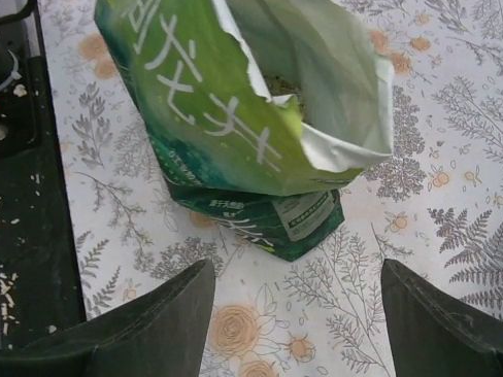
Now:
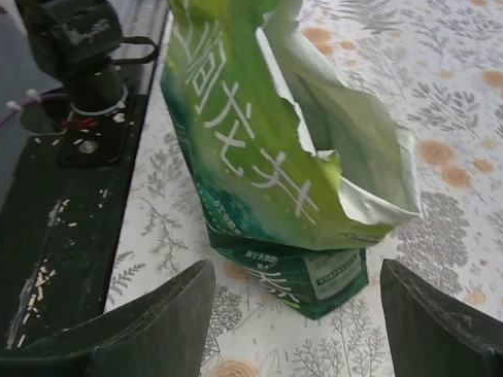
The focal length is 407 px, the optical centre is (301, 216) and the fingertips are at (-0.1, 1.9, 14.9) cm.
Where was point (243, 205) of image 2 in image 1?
[201, 154]
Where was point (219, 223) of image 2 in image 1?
[176, 174]
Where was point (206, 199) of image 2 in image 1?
[160, 150]
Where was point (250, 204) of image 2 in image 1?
[208, 153]
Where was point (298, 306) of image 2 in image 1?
[273, 249]
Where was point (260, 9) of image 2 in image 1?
out of view
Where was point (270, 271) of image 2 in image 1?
[238, 218]
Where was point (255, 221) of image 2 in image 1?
[215, 171]
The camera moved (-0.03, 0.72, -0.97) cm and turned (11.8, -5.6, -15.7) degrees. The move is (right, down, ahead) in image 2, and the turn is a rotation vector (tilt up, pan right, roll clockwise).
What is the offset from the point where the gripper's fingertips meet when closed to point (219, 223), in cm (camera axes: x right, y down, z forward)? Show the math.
In image 1: (176, 174)
Lens distortion: small
With the camera's turn undone = (176, 174) rotated by (-11.8, 5.6, 15.7) degrees = (223, 231)
Shift in y = 231 - 223 = 8 px, too small to triangulate
Estimated depth ≈ 26.0 cm
Right of the camera = (x - centre x) * depth / focal length = (219 - 301) * 26.0 / 407 = -5.2 cm
Down from the camera = (y - centre y) * depth / focal length = (223 - 216) * 26.0 / 407 = 0.4 cm
Offset = (right, down, depth) - fingertips = (-5.2, 0.4, 26.0) - (-0.1, 1.9, 14.9) = (-5.1, -1.5, 11.1) cm
Between the fingers? no
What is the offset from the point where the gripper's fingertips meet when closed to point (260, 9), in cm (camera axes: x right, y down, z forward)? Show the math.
In image 1: out of view, so can't triangulate
Estimated depth ≈ 17.7 cm
Right of the camera = (x - centre x) * depth / focal length = (260 - 301) * 17.7 / 407 = -1.8 cm
Down from the camera = (y - centre y) * depth / focal length = (9 - 216) * 17.7 / 407 = -9.0 cm
Offset = (right, down, depth) - fingertips = (-1.8, -9.0, 17.7) - (-0.1, 1.9, 14.9) = (-1.7, -10.9, 2.8) cm
Between the fingers? no
